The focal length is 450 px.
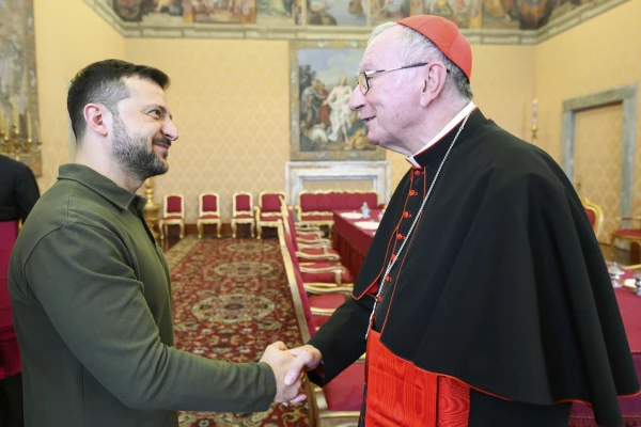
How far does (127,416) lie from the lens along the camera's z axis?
1.19 meters

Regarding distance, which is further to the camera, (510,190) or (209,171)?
(209,171)

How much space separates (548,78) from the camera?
37.4 feet

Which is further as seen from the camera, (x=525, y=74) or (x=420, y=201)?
(x=525, y=74)

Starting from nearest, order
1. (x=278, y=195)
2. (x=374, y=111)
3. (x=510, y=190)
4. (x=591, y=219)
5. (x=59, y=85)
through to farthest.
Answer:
(x=510, y=190) < (x=374, y=111) < (x=591, y=219) < (x=59, y=85) < (x=278, y=195)

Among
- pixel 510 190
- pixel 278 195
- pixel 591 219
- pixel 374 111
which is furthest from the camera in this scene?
pixel 278 195

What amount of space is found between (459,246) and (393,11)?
38.8 feet

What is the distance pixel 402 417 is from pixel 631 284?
208cm

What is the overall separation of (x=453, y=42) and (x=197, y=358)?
1.08m

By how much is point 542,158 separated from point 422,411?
0.69m

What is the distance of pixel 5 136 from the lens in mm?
6000

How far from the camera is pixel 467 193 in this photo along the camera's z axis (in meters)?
1.09

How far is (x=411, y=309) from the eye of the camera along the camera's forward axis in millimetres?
1110

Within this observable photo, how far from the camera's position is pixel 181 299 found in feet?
18.3

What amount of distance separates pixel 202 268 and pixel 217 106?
5566mm

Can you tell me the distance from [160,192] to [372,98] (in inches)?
436

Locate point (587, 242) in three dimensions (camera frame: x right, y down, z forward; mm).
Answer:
(644, 71, 1093)

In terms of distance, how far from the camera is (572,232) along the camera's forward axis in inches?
39.4

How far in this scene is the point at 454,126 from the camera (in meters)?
1.28

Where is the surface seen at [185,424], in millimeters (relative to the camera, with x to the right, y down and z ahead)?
(-849, 1326, 2844)

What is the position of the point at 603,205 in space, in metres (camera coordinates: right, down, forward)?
(6.02, -0.17, 9.64)

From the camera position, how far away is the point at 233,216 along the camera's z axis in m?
11.2

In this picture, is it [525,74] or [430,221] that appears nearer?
[430,221]
